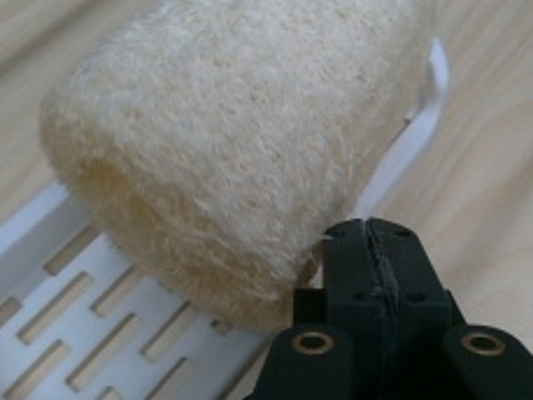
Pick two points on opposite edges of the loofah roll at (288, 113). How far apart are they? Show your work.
Actual size ≈ 5.1 cm
Endpoints: (134, 23), (373, 163)
Size in the image = √((373 - 134)² + (163 - 23)²) = 277 px
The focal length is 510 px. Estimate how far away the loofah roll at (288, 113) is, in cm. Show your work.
Depth = focal length × actual size / size in the image = 510 × 5.1 / 277 = 9.4 cm
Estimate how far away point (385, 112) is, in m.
0.110
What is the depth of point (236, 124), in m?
0.089
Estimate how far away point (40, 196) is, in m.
0.126
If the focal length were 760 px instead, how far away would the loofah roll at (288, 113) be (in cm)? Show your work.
Depth = focal length × actual size / size in the image = 760 × 5.1 / 277 = 14.0 cm
